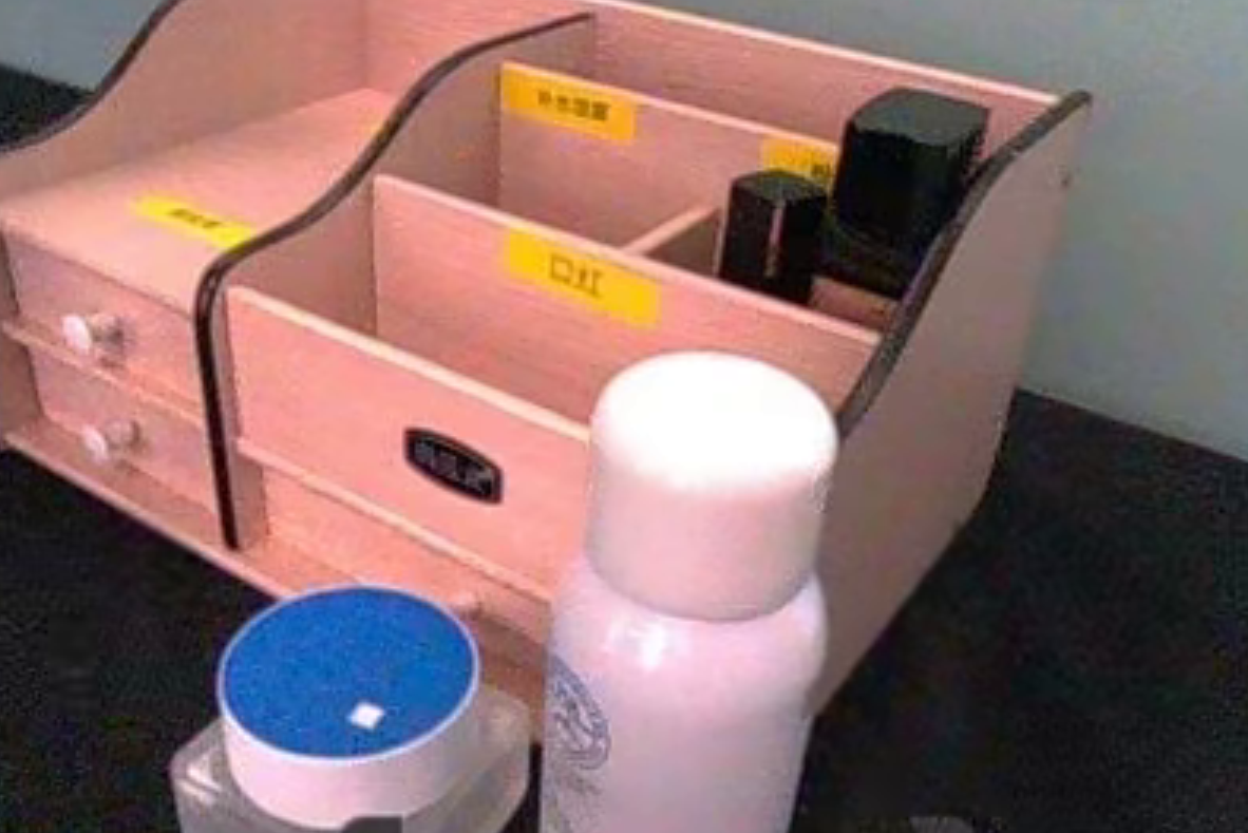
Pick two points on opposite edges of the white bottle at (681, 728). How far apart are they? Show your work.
True span ≈ 4.1 cm
Edges: (547, 710), (804, 746)
Apparent span = √((804 − 547)² + (746 − 710)²) = 260 px
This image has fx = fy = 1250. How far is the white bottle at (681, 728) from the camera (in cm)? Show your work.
Depth = focal length × true span / apparent span = 1250 × 4.1 / 260 = 19.7 cm
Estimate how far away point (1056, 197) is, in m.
0.358
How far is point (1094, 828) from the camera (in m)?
0.304
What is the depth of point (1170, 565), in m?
0.394
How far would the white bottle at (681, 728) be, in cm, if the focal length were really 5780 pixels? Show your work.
Depth = focal length × true span / apparent span = 5780 × 4.1 / 260 = 91.1 cm
